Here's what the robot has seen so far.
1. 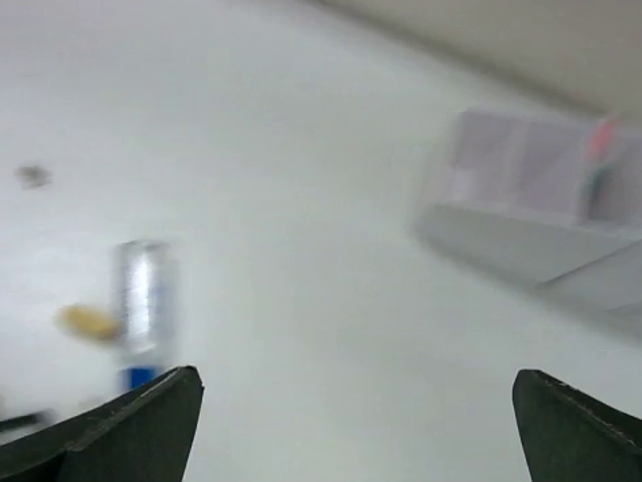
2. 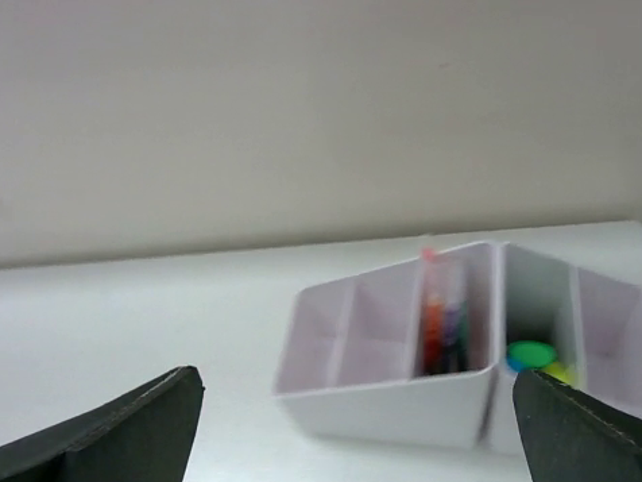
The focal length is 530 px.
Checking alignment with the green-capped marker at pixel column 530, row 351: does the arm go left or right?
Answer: Right.
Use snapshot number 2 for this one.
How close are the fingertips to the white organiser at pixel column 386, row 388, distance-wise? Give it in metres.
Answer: Approx. 0.175 metres.
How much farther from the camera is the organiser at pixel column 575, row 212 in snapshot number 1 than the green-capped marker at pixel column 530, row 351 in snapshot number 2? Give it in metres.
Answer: 0.060 metres.
